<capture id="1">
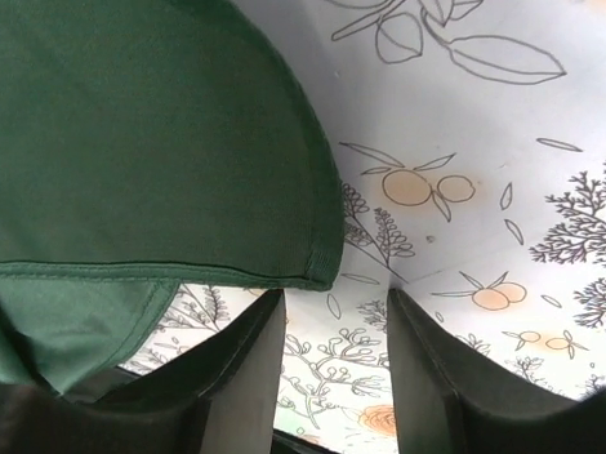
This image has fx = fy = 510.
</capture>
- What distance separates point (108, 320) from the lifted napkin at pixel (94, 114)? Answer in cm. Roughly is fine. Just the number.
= 10
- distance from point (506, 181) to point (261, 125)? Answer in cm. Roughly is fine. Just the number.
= 5
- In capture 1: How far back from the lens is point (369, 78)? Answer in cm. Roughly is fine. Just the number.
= 10
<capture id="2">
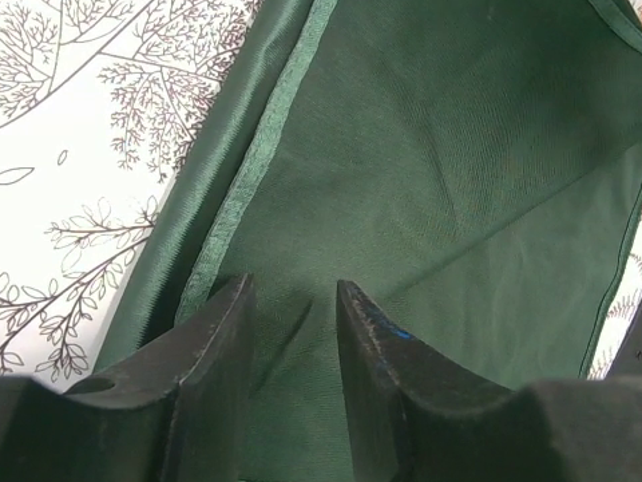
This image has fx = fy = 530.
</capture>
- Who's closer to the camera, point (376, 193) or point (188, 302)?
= point (188, 302)
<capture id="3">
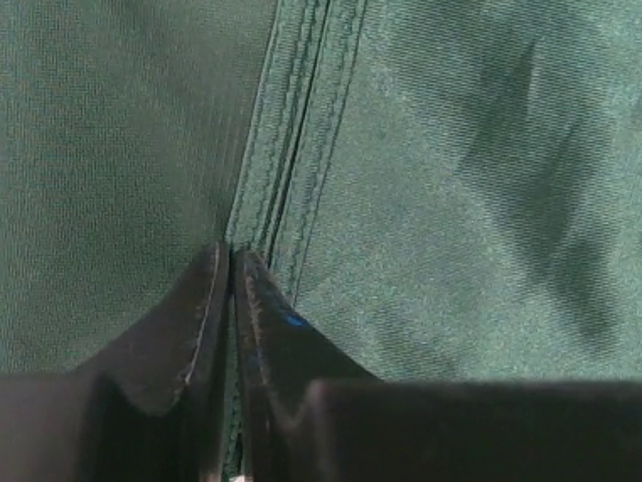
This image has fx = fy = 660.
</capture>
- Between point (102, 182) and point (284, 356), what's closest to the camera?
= point (284, 356)
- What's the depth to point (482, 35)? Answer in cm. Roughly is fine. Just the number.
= 14
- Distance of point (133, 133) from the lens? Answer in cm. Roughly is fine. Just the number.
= 13
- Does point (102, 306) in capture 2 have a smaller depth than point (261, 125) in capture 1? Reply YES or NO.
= NO
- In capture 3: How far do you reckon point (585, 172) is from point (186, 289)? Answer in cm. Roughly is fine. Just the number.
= 9
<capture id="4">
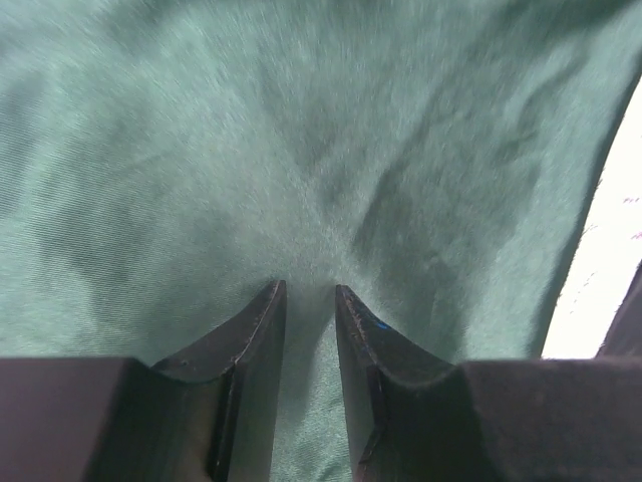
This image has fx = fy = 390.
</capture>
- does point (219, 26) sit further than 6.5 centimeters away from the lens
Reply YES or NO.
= YES
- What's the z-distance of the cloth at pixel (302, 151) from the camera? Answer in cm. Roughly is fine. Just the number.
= 14
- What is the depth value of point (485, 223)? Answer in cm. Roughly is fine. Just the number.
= 17
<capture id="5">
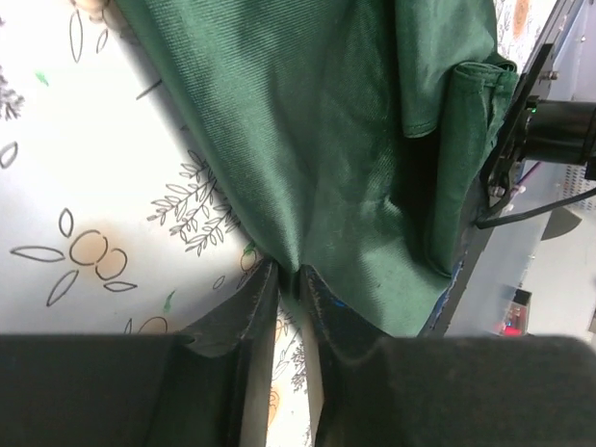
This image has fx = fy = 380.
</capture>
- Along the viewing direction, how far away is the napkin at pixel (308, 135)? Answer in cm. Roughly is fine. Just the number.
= 15
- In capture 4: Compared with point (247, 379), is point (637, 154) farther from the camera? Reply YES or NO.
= YES
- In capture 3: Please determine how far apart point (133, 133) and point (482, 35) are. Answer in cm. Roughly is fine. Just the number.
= 8
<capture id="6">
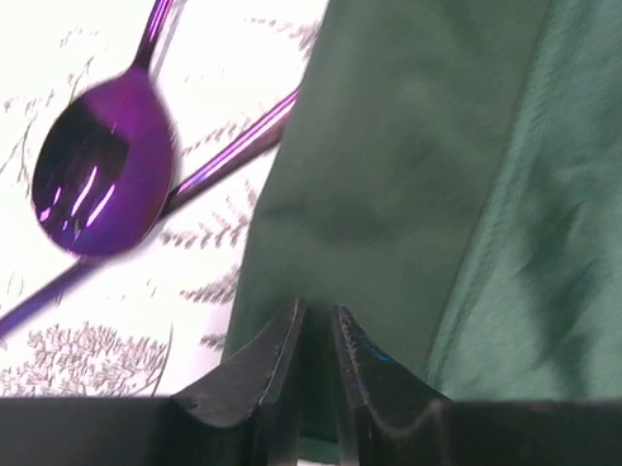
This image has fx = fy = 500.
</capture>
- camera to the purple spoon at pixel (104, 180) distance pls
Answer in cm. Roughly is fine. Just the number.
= 14
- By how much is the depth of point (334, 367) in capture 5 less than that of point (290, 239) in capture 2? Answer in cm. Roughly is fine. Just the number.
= 12
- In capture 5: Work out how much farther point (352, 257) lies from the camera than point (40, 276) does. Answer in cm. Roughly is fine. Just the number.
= 9
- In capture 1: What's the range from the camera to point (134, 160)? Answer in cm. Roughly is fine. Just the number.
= 12
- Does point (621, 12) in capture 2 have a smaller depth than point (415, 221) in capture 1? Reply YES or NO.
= NO
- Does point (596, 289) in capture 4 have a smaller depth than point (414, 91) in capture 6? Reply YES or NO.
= NO
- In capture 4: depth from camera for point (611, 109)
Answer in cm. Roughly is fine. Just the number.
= 17
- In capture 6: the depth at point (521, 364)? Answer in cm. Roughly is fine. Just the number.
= 17
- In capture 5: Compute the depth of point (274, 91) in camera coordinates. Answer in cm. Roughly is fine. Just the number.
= 12
